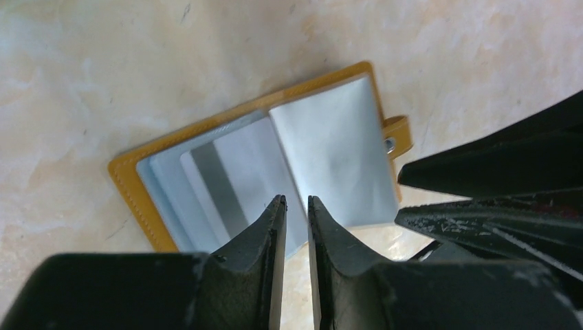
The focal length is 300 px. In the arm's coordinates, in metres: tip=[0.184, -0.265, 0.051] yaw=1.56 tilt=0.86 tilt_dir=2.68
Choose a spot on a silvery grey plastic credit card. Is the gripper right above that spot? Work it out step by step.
Silvery grey plastic credit card: at (234, 172)
Where the gripper would land: (272, 192)
Offset right in the picture: about -0.024 m
Offset up in the picture: about 0.014 m
Picture right, in the arm's axes = (cos(yaw), sin(yaw)) = (cos(1.56), sin(1.56)) = (0.011, 1.000)
Picture up, in the arm's axes = (-sin(yaw), cos(yaw)) = (-1.000, 0.011)
Move = offset right * picture right + offset up * picture up = -0.024 * (0.011, 1.000) + 0.014 * (-1.000, 0.011) = (-0.014, -0.024) m
Target = tip + move = (0.184, -0.265) + (-0.014, -0.024) = (0.170, -0.289) m
Length of the move = sqrt((-0.014)^2 + (-0.024)^2) = 0.028 m
Lined up (within 0.02 m)? 0.028 >= 0.02, so no
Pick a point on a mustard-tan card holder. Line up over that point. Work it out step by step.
Mustard-tan card holder: at (323, 148)
Where the gripper would land: (272, 192)
Offset right in the picture: about 0.027 m
Offset up in the picture: about 0.026 m
Picture right, in the arm's axes = (cos(yaw), sin(yaw)) = (cos(1.56), sin(1.56)) = (0.011, 1.000)
Picture up, in the arm's axes = (-sin(yaw), cos(yaw)) = (-1.000, 0.011)
Move = offset right * picture right + offset up * picture up = 0.027 * (0.011, 1.000) + 0.026 * (-1.000, 0.011) = (-0.026, 0.027) m
Target = tip + move = (0.184, -0.265) + (-0.026, 0.027) = (0.158, -0.238) m
Length of the move = sqrt((-0.026)^2 + 0.027^2) = 0.037 m
Lined up to begin with (within 0.02 m)? 0.037 >= 0.02, so no
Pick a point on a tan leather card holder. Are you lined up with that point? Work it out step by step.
Tan leather card holder: at (323, 89)
Where the gripper would land: (272, 192)
Offset right in the picture: about 0.027 m
Offset up in the picture: about 0.060 m
Picture right, in the arm's axes = (cos(yaw), sin(yaw)) = (cos(1.56), sin(1.56)) = (0.011, 1.000)
Picture up, in the arm's axes = (-sin(yaw), cos(yaw)) = (-1.000, 0.011)
Move = offset right * picture right + offset up * picture up = 0.027 * (0.011, 1.000) + 0.060 * (-1.000, 0.011) = (-0.060, 0.028) m
Target = tip + move = (0.184, -0.265) + (-0.060, 0.028) = (0.124, -0.237) m
Length of the move = sqrt((-0.060)^2 + 0.028^2) = 0.066 m
Lined up (within 0.02 m)? 0.066 >= 0.02, so no
